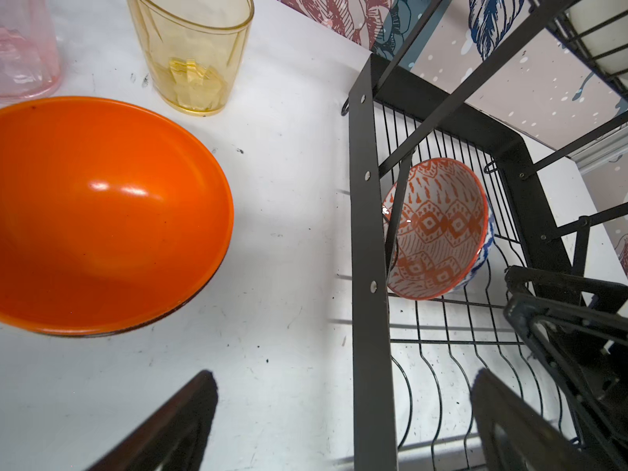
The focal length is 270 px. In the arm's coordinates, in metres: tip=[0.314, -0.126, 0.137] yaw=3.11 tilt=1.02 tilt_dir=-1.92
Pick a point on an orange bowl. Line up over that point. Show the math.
Orange bowl: at (102, 210)
Going straight down, the gripper lands at: (263, 380)
Gap right in the image ≈ -0.115 m
Gap up in the image ≈ 0.086 m
Image right, in the arm's axes = (cos(yaw), sin(yaw)) = (cos(3.11), sin(3.11)) = (-1.000, 0.032)
Image up, in the arm's axes = (-sin(yaw), cos(yaw)) = (-0.032, -1.000)
Move = gap right × image right + gap up × image up = -0.115 × (-1.000, 0.032) + 0.086 × (-0.032, -1.000) = (0.112, -0.090) m
New position = tip + move = (0.314, -0.126) + (0.112, -0.090) = (0.426, -0.216) m
Length of the move = √(0.112² + (-0.090)²) = 0.144 m
Lined up before moving (within 0.02 m)? 0.144 ≥ 0.02, so no
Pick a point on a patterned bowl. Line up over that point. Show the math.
Patterned bowl: at (444, 234)
Going straight down, the gripper lands at: (263, 380)
Gap right in the image ≈ 0.148 m
Gap up in the image ≈ 0.118 m
Image right, in the arm's axes = (cos(yaw), sin(yaw)) = (cos(3.11), sin(3.11)) = (-1.000, 0.032)
Image up, in the arm's axes = (-sin(yaw), cos(yaw)) = (-0.032, -1.000)
Move = gap right × image right + gap up × image up = 0.148 × (-1.000, 0.032) + 0.118 × (-0.032, -1.000) = (-0.152, -0.113) m
New position = tip + move = (0.314, -0.126) + (-0.152, -0.113) = (0.162, -0.239) m
Length of the move = √((-0.152)² + (-0.113)²) = 0.189 m
Lined up before moving (within 0.02 m)? 0.189 ≥ 0.02, so no
